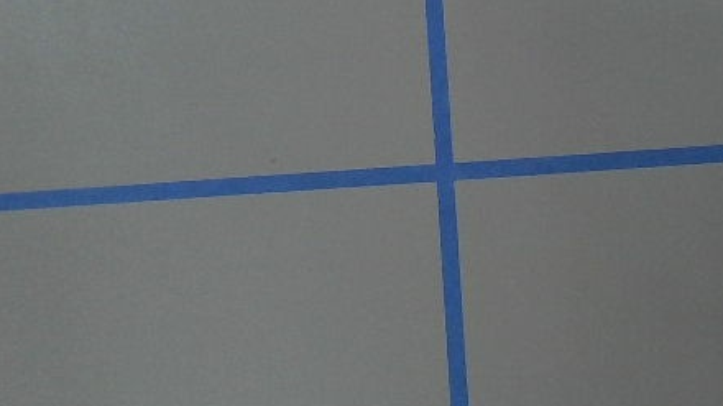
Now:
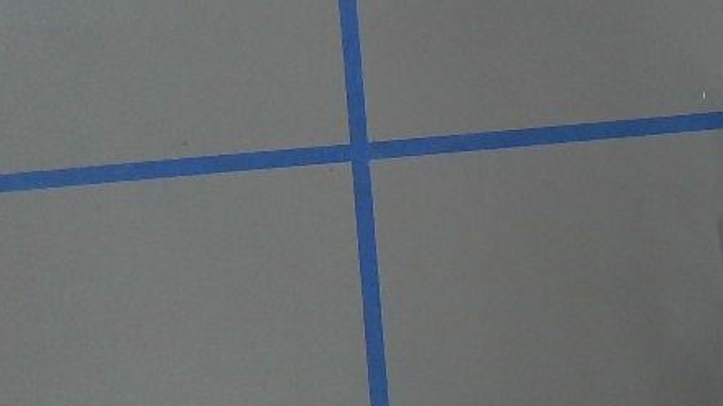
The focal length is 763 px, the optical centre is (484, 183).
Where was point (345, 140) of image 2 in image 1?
[431, 160]
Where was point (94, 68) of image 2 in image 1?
[187, 84]
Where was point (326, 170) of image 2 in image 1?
[411, 189]
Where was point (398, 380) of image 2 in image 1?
[479, 403]
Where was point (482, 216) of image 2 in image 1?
[567, 240]
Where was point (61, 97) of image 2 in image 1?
[155, 113]
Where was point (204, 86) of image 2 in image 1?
[293, 104]
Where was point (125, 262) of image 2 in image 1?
[214, 276]
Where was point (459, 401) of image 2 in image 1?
out of view
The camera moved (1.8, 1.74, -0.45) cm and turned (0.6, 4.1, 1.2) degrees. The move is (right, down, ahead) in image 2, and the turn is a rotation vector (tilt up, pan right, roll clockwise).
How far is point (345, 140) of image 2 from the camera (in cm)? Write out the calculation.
In image 1: (431, 160)
Lens distortion: small
Without the rotation = (431, 160) rotated by (-0.6, -4.1, -1.2) degrees = (375, 170)
Shift in x = 375 - 345 = 30 px
Pixels from centre = 375 - 484 = -109 px
Depth = (focal length · move right - pixels from centre · move ahead) / shift = (763 · 1.8 - (-109) · (-0.45)) / 30 = (1373.4 - 49.05) / 30 = 1324.35 / 30 = 44.1 cm
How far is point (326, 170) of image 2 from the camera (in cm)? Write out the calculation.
In image 1: (411, 189)
Lens distortion: small
Without the rotation = (411, 189) rotated by (-0.6, -4.1, -1.2) degrees = (356, 199)
Shift in x = 356 - 326 = 30 px
Pixels from centre = 356 - 484 = -128 px
Depth = (focal length · move right - pixels from centre · move ahead) / shift = (763 · 1.8 - (-128) · (-0.45)) / 30 = (1373.4 - 57.6) / 30 = 1315.8 / 30 = 43.9 cm
